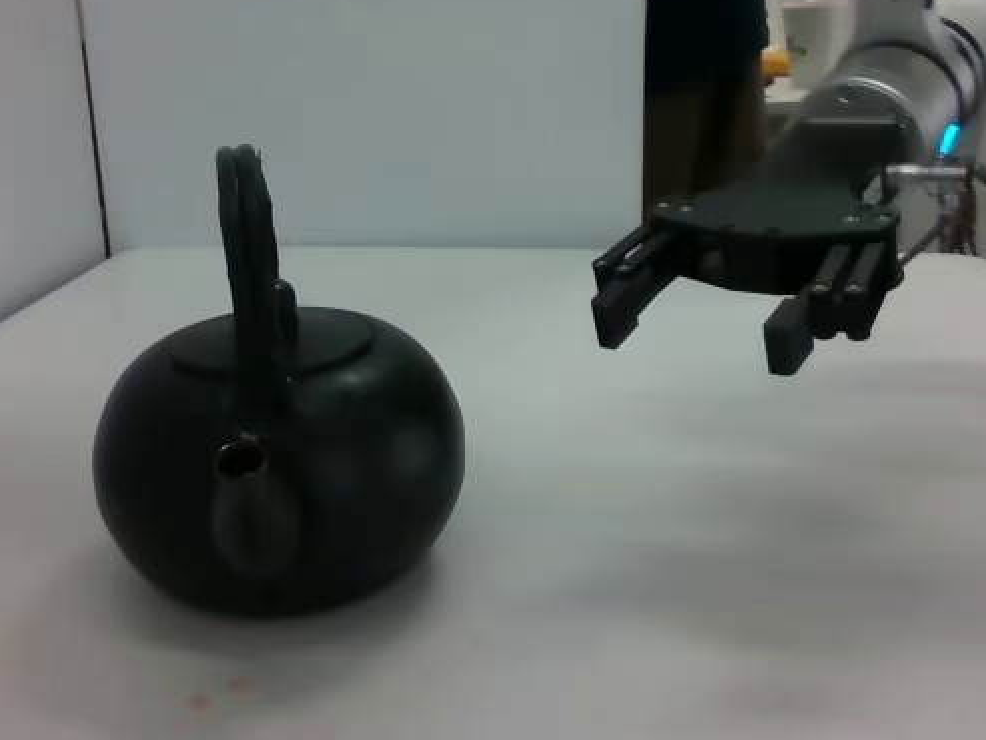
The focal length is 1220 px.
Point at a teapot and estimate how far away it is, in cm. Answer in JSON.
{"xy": [279, 448], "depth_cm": 36.8}
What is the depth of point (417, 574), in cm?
44.5
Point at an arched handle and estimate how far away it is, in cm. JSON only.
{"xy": [261, 297], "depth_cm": 40.0}
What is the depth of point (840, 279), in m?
0.375
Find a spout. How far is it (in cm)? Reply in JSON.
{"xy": [257, 510], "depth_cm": 35.9}
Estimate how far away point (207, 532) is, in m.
0.374
